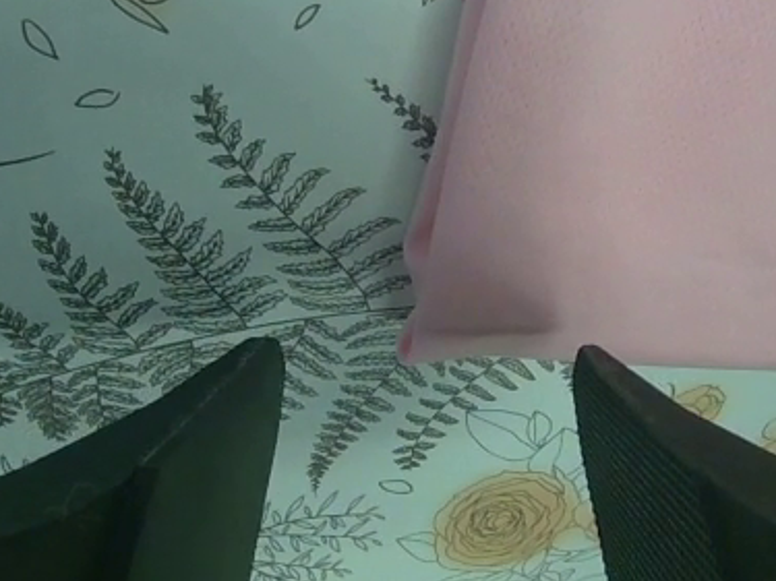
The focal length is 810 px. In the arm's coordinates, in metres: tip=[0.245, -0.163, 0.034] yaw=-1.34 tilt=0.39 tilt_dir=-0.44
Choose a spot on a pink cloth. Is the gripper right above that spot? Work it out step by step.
Pink cloth: pixel (772, 118)
Going straight down, the gripper lands at: (397, 296)
Gap right in the picture ≈ 0.072 m
Gap up in the picture ≈ 0.035 m
Picture right, in the arm's axes = (cos(yaw), sin(yaw)) = (cos(-1.34), sin(-1.34)) = (0.229, -0.973)
Picture up, in the arm's axes = (-sin(yaw), cos(yaw)) = (0.973, 0.229)
Move = gap right × picture right + gap up × picture up = 0.072 × (0.229, -0.973) + 0.035 × (0.973, 0.229) = (0.051, -0.062) m
Target = tip + move = (0.245, -0.163) + (0.051, -0.062) = (0.296, -0.225) m
Distance to move = √(0.051² + (-0.062)²) = 0.080 m
Lined up (within 0.02 m)? 0.080 ≥ 0.02, so no
